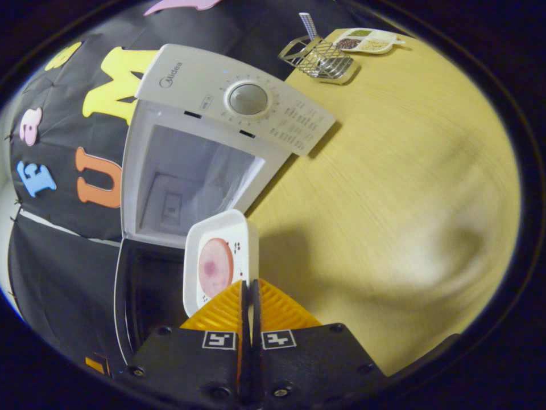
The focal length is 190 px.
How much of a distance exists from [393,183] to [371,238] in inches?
2.69

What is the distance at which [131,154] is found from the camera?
0.588 feet

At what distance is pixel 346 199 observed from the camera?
0.202 m

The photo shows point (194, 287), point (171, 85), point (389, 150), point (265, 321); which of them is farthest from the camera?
point (194, 287)

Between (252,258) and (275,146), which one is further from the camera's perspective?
(275,146)

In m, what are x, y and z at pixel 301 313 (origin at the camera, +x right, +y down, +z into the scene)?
(0.020, 0.073, 0.090)

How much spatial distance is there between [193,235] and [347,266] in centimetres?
21.5

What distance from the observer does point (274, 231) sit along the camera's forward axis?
0.284m

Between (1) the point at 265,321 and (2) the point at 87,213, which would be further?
(2) the point at 87,213

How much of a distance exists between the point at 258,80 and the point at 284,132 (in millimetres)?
86

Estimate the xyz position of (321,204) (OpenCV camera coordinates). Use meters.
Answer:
(0.063, -0.001, 0.228)

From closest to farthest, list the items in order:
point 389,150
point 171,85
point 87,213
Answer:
1. point 171,85
2. point 389,150
3. point 87,213

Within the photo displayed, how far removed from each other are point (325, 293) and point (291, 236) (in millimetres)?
104

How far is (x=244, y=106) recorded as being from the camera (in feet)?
0.580

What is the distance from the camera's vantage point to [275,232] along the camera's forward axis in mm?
282

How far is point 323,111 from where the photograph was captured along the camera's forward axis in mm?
206

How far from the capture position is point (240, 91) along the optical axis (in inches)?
6.36

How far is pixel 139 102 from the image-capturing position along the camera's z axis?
0.426 ft

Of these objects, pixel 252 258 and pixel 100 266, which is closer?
pixel 252 258

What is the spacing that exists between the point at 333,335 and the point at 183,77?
0.259 meters

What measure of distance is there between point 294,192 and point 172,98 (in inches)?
8.67

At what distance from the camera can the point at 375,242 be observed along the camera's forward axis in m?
0.159

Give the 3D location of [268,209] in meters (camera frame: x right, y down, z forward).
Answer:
(-0.007, 0.008, 0.310)
